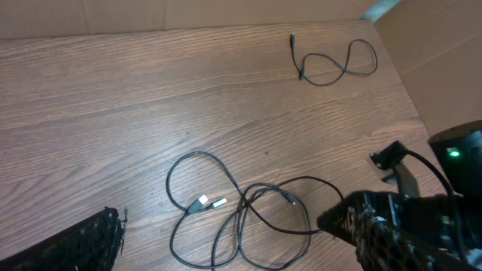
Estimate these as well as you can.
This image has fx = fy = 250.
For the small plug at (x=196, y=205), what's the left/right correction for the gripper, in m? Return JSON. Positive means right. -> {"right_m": -0.085}
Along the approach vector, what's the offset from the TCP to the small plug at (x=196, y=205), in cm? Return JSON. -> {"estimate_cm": 28.5}
